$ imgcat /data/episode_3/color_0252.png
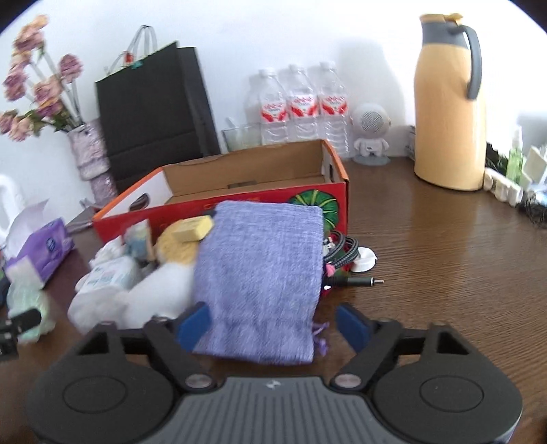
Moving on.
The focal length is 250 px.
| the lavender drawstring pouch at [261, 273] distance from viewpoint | 174 millimeters. |
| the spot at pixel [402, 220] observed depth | 290 millimeters. |
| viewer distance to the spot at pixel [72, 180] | 638 millimeters. |
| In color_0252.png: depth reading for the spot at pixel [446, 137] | 307 millimeters. |
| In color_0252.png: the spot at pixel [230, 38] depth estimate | 415 millimeters. |
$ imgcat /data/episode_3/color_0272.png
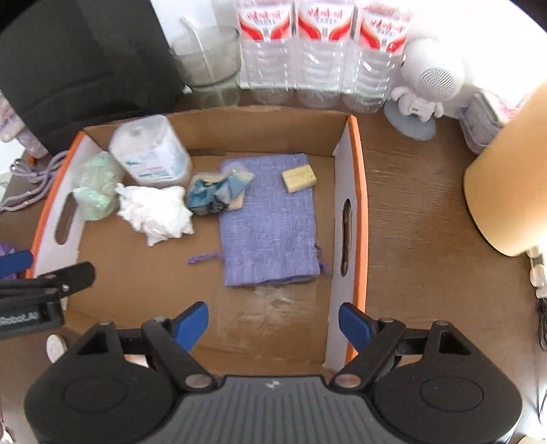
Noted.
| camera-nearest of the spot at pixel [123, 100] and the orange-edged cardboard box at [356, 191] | The orange-edged cardboard box at [356, 191]. |
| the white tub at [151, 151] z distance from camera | 204 millimeters. |
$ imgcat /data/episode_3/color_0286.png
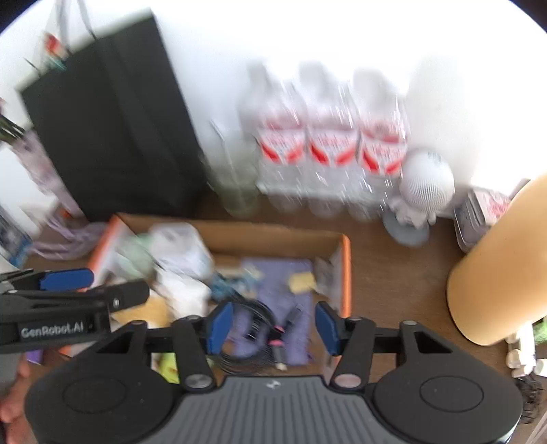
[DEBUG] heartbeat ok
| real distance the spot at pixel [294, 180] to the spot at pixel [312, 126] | 87 millimeters. |
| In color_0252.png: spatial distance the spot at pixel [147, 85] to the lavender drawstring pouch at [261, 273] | 482 millimeters. |
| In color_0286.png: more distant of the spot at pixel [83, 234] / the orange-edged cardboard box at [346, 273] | The spot at pixel [83, 234]. |
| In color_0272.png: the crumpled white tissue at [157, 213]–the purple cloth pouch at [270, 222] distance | 113 millimeters. |
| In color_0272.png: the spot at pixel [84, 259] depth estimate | 252 millimeters. |
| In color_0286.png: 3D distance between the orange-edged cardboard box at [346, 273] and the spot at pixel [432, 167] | 177 millimeters. |
